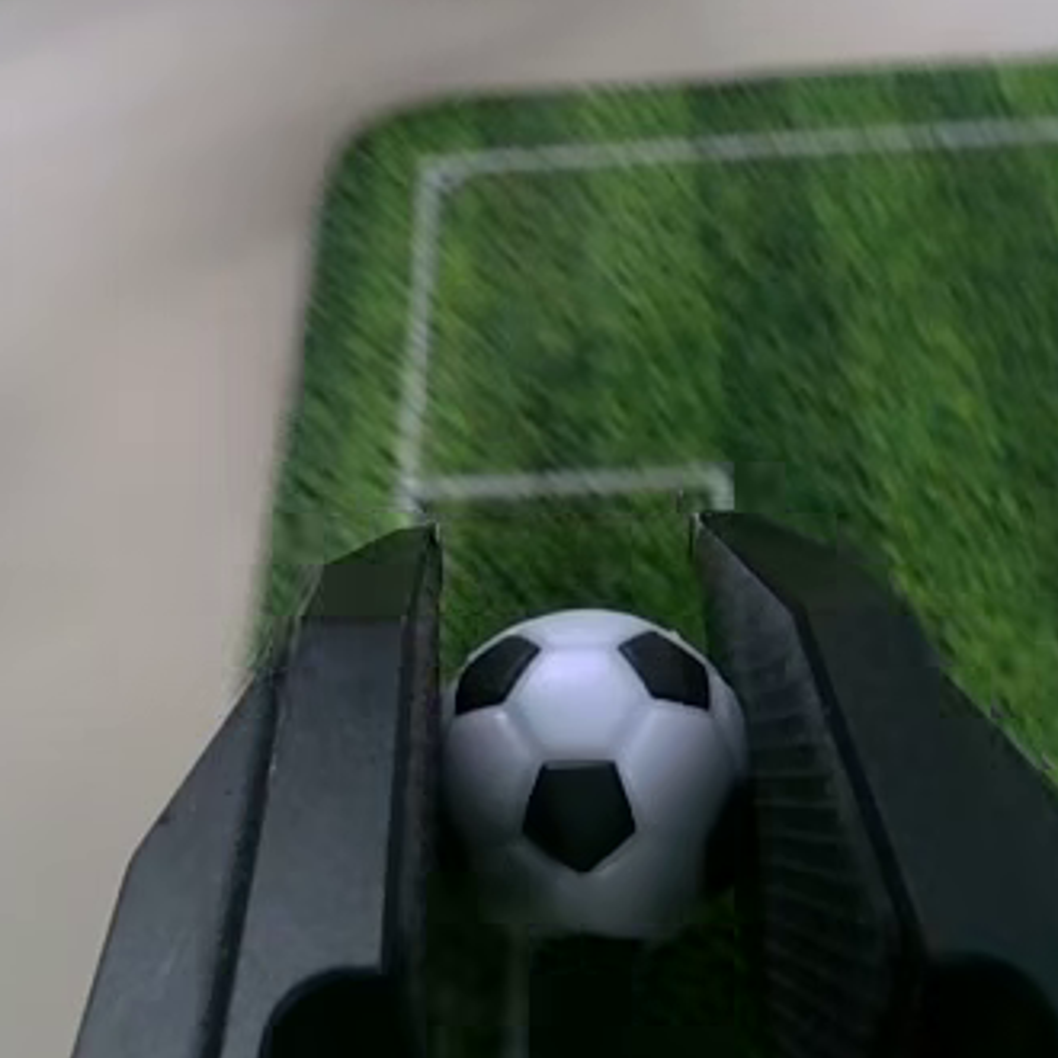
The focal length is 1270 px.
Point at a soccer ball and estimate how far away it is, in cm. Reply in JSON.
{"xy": [591, 767], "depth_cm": 7.9}
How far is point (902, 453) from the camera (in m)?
0.12
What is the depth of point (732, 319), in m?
0.13
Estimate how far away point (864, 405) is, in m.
0.12
